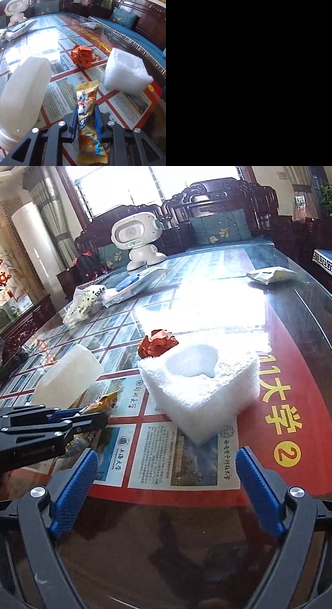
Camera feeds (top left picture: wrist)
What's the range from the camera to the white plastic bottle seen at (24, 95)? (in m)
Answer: 0.081
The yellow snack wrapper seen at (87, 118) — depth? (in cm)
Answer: 9.5
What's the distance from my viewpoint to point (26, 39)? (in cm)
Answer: 26.8
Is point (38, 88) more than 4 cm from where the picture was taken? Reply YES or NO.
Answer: YES
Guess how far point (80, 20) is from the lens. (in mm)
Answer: 531
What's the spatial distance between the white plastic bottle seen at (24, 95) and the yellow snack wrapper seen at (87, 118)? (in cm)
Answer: 7.7
